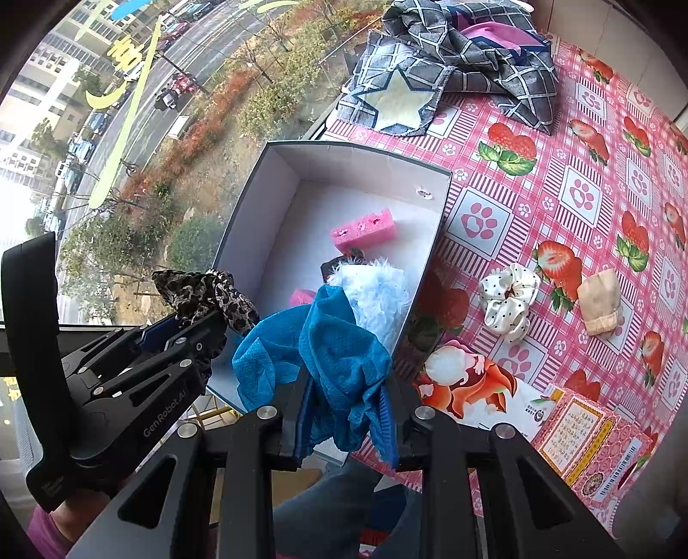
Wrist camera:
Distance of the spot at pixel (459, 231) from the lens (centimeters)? Estimated at 29.0 cm.
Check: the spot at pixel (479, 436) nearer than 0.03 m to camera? no
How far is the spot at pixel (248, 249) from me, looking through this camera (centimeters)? The spot at pixel (248, 249) sits about 30.3 cm away.
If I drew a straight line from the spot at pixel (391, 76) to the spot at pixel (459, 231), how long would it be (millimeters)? Roughly 243 mm.
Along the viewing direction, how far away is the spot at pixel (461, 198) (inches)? 11.5 in, roughly.
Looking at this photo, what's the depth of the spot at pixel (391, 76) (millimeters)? Somewhere near 278 mm.
